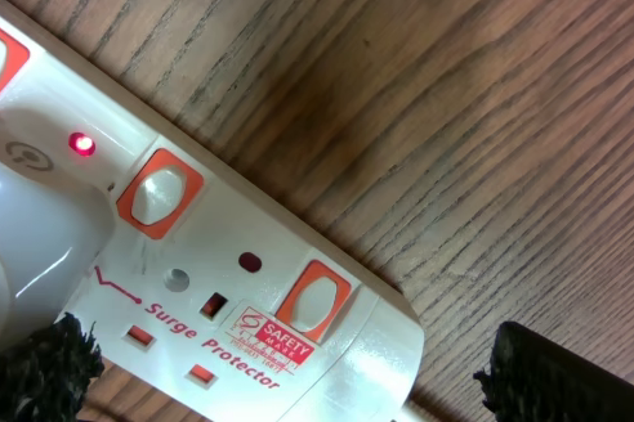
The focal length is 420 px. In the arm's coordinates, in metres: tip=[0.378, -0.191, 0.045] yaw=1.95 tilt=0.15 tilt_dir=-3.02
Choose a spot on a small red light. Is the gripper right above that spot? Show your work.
Small red light: at (81, 143)
Where the gripper would land: (287, 282)
Error right in the image ≈ -0.054 m
Error up in the image ≈ 0.041 m
Image right, in the arm's axes = (cos(yaw), sin(yaw)) = (cos(1.95), sin(1.95)) = (-0.370, 0.929)
Image up, in the arm's axes = (-sin(yaw), cos(yaw)) = (-0.929, -0.370)
Move = error right × image right + error up × image up = -0.054 × (-0.370, 0.929) + 0.041 × (-0.929, -0.370) = (-0.018, -0.065) m
Target = tip + move = (0.378, -0.191) + (-0.018, -0.065) = (0.360, -0.256) m
Length of the move = √((-0.018)² + (-0.065)²) = 0.067 m
Lined up (within 0.02 m)? 0.067 ≥ 0.02, so no
